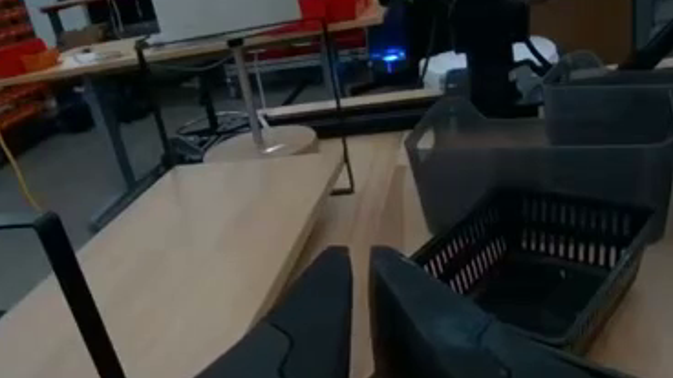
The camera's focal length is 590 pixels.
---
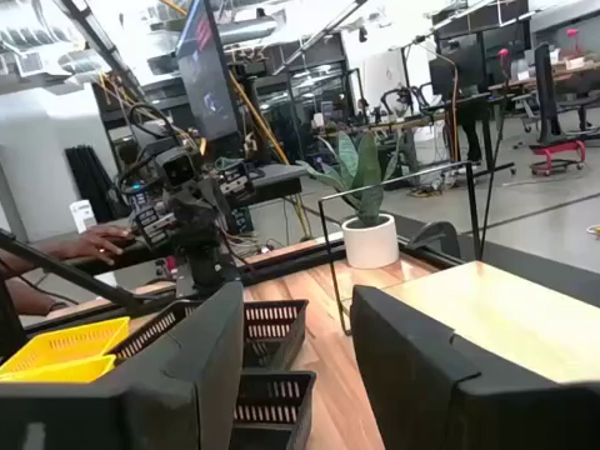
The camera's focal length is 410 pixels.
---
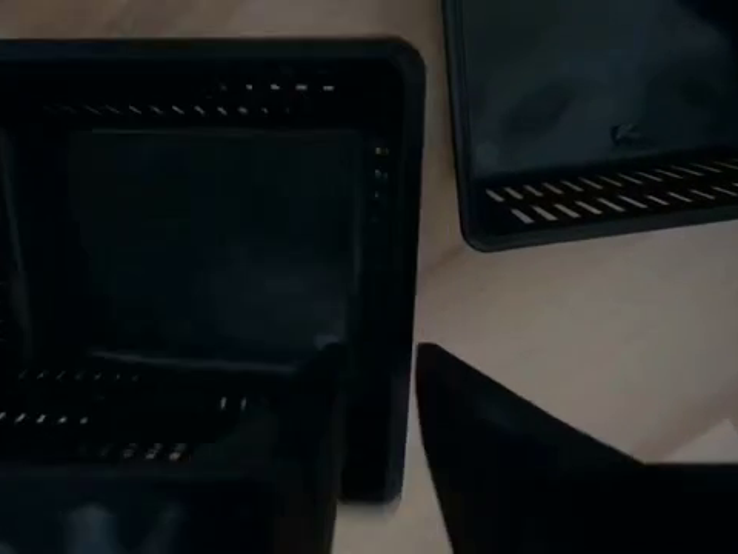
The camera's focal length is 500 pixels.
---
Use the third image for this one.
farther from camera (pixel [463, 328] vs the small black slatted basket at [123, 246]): pixel [463, 328]
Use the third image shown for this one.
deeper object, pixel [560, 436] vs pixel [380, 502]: pixel [380, 502]
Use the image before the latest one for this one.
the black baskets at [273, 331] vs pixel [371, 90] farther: pixel [371, 90]
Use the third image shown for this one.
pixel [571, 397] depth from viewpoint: 0.214 m
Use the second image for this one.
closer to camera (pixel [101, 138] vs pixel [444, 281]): pixel [444, 281]
